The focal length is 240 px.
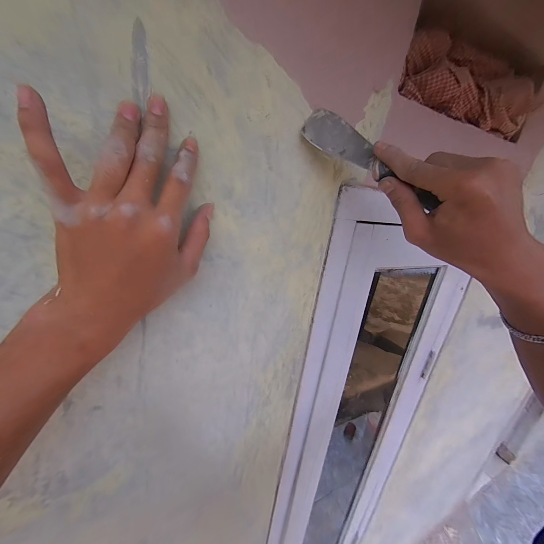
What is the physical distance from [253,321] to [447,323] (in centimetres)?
50.7

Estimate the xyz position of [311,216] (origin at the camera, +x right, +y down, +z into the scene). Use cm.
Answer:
(4.9, -6.9, 29.7)

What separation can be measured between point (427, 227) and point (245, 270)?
7.47 inches

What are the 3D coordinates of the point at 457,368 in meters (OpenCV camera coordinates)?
(0.536, 0.279, 0.694)

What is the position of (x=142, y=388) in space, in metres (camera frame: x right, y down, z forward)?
(-0.150, 0.135, 0.278)

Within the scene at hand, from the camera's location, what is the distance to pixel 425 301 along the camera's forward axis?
51.2cm

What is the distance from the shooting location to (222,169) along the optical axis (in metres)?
0.234

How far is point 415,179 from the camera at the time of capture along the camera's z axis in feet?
0.710

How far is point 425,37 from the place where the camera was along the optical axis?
29.8cm

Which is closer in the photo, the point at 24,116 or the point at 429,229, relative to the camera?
the point at 24,116

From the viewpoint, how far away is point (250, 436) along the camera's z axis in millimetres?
395

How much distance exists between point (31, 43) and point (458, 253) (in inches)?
13.93

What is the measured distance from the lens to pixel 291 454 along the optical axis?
47.5cm

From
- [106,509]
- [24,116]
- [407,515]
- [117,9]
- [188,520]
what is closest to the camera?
[24,116]

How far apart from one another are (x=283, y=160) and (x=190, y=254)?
0.464 ft

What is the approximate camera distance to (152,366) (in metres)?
0.275

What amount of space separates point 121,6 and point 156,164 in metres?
0.106

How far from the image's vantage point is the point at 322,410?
459 millimetres

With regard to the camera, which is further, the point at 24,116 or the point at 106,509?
the point at 106,509

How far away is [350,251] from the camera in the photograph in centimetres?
35.1

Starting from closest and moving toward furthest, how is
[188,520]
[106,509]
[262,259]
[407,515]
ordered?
[262,259] → [106,509] → [188,520] → [407,515]

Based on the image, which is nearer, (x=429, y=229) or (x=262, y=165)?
(x=429, y=229)

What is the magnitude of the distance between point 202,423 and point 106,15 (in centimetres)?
42.6
